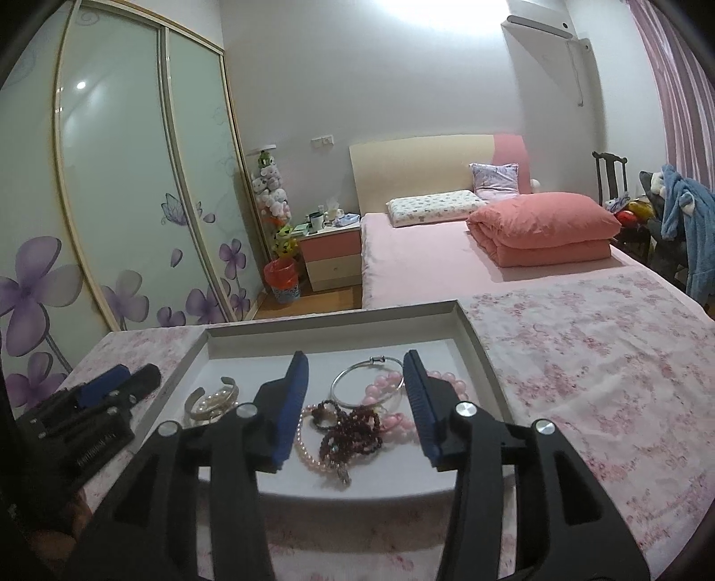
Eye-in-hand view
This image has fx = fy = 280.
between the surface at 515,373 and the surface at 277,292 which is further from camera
the surface at 277,292
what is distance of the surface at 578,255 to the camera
0.92 meters
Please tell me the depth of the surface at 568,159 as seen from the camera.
1.79 meters
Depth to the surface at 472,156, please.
1.84 meters
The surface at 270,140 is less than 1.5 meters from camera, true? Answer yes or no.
no
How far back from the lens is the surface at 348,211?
2.16 meters
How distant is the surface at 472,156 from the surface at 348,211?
1.11 meters
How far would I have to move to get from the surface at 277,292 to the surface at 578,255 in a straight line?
1.93 meters
